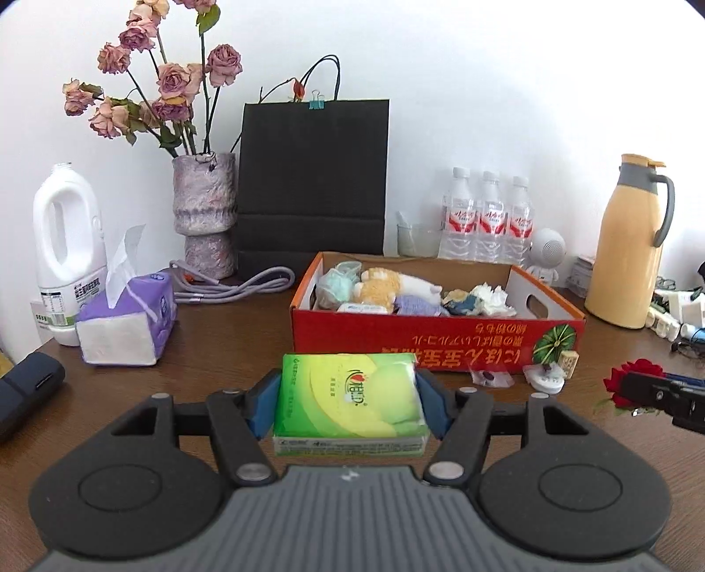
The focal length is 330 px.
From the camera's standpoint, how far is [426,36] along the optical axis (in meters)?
0.494

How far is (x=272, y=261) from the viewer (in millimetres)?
555

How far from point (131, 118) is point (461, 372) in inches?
25.04

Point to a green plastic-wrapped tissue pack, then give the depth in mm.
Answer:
(349, 396), 126 mm

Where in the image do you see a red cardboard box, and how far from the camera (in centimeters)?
(423, 339), 31.2 centimeters

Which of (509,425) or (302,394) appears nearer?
(509,425)

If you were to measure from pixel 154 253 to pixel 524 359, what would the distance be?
0.753m

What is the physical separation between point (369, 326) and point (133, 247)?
321mm

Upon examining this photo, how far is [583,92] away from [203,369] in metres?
0.883

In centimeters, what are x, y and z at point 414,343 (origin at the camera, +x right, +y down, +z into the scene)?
(6.1, 4.7, 31.4)

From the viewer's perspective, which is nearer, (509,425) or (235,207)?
(509,425)

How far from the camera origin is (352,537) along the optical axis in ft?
0.139

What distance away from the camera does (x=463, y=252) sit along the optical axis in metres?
0.590

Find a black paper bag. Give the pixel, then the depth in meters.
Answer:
[313,175], 0.507 meters

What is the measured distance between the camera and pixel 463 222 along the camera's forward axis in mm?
567

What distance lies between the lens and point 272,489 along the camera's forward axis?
0.053m

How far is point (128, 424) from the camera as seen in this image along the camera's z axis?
0.072 metres

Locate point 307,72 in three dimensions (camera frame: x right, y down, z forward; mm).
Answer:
(-84, -431, 528)

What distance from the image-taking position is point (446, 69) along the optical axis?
51.8cm

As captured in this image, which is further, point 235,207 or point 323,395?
point 235,207
